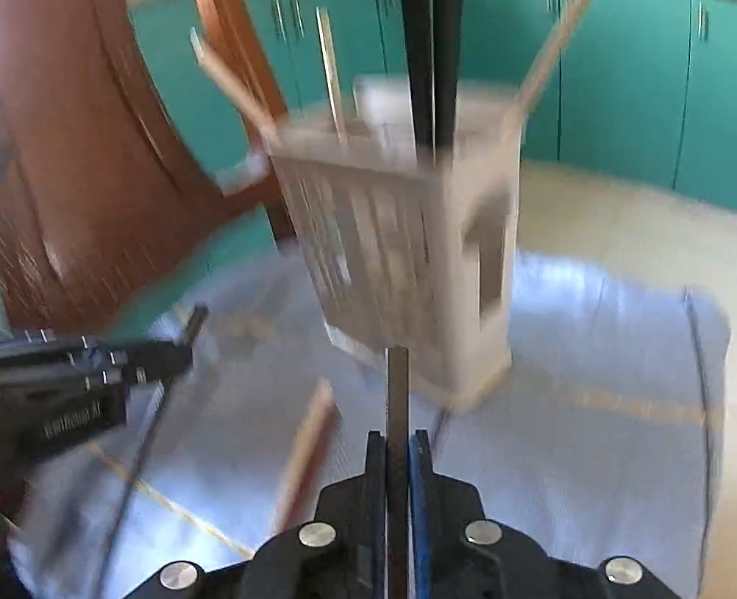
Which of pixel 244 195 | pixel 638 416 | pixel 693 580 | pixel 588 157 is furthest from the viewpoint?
pixel 588 157

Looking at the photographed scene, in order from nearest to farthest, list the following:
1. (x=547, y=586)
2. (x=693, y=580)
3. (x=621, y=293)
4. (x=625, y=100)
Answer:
(x=547, y=586) → (x=693, y=580) → (x=621, y=293) → (x=625, y=100)

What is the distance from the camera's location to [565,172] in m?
1.449

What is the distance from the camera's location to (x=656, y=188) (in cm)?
127.4

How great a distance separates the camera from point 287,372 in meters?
0.317

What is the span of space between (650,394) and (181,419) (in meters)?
0.318

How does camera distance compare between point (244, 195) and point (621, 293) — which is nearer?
point (621, 293)

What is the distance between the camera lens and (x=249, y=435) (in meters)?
0.278

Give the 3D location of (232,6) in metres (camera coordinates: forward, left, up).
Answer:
(0.333, 0.126, 0.265)

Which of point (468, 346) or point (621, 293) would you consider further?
point (621, 293)

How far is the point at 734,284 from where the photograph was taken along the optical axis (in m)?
0.923

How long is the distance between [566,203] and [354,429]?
1.294 m

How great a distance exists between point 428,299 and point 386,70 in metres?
1.191

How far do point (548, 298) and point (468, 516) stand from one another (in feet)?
0.922

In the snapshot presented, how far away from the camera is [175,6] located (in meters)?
0.653

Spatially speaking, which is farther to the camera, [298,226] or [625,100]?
[625,100]

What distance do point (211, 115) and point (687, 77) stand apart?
130.8 centimetres

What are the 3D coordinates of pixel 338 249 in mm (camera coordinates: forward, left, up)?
(264, 18, 30)

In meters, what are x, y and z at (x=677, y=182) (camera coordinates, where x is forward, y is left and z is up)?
(1.212, -1.010, 0.408)

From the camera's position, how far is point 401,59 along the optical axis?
1.255 meters

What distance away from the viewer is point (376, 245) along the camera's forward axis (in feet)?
0.771

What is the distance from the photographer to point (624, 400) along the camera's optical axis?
9.58 inches

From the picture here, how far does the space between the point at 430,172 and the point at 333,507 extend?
0.134 m
